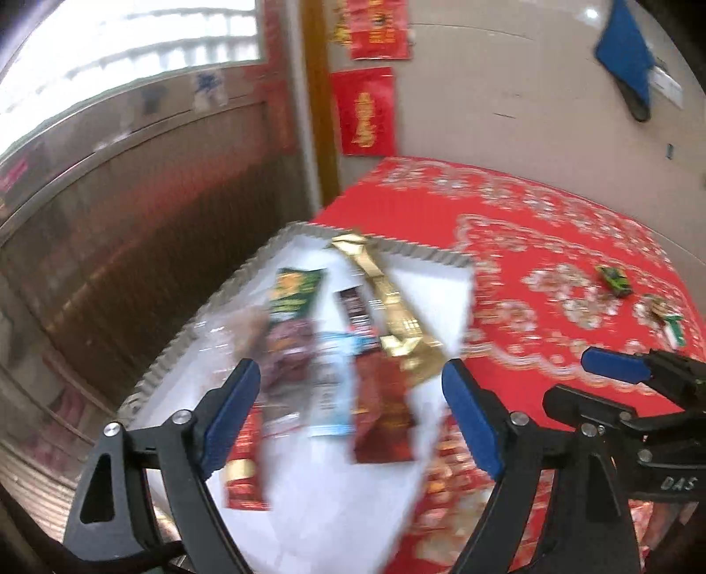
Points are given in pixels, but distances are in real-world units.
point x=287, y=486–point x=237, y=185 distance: 53.3 cm
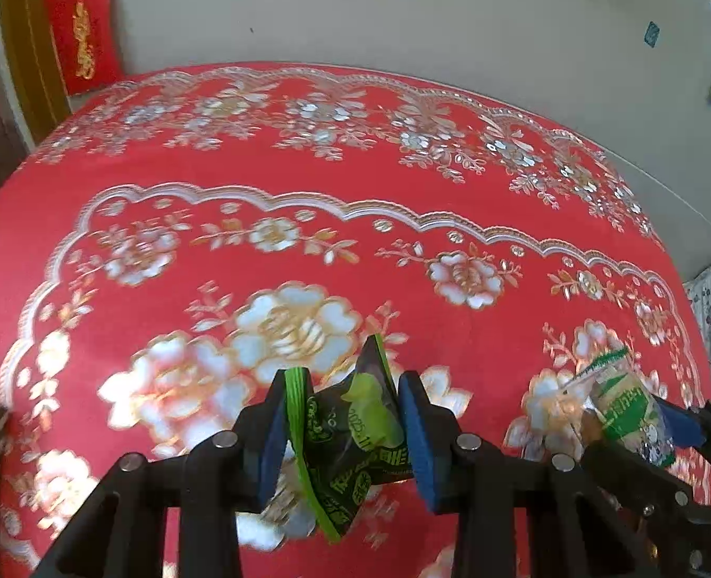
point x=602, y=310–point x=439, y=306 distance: 14.4 cm
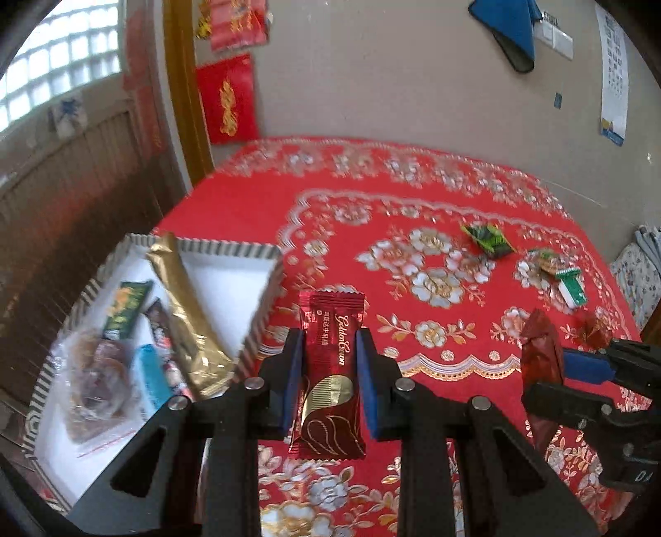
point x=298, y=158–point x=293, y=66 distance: 27.5 cm
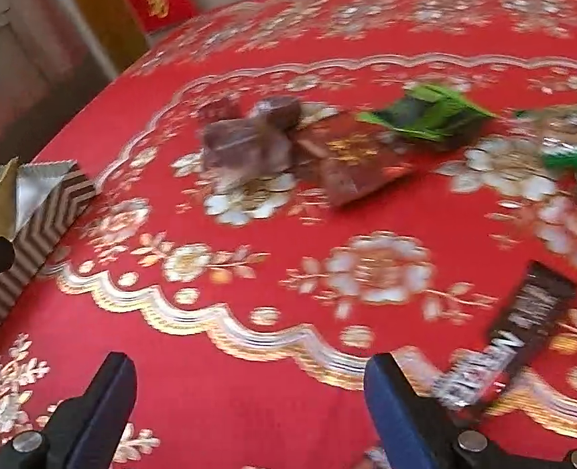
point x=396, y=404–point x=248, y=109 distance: 30.3 cm
